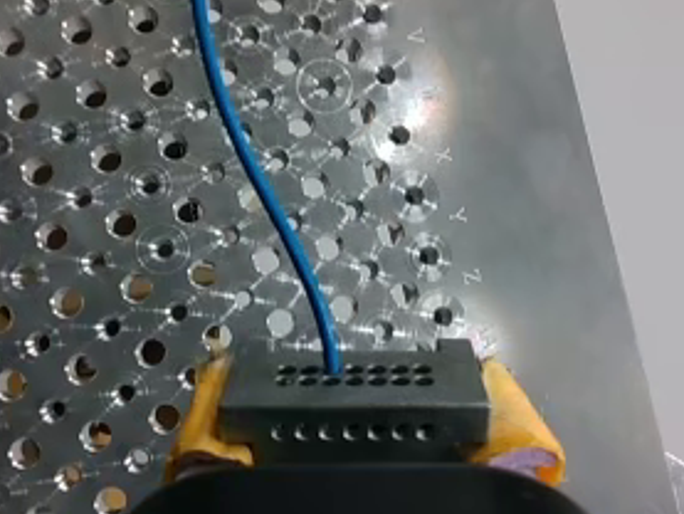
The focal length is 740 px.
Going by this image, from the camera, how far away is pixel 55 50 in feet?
0.74

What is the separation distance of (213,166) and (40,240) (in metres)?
0.06

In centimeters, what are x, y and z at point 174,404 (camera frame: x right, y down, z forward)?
(-5.0, 4.4, 22.0)

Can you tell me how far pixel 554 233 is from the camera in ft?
0.80

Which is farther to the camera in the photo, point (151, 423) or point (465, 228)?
point (465, 228)

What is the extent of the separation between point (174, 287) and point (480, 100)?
0.12 m

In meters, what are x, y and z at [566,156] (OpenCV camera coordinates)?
(0.074, -0.033, 0.247)

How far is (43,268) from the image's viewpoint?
0.721 ft

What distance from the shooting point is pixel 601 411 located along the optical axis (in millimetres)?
239

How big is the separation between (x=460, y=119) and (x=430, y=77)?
1.7cm

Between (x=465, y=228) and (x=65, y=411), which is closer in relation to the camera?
(x=65, y=411)

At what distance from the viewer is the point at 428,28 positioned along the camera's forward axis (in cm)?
24.5

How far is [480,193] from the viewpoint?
24.1cm

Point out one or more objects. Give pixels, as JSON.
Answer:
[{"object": "black connector", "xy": [356, 394]}, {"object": "blue cable", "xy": [248, 154]}]

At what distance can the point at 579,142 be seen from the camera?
24.8cm

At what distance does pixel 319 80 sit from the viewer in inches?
9.37

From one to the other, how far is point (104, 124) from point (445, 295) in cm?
11.7
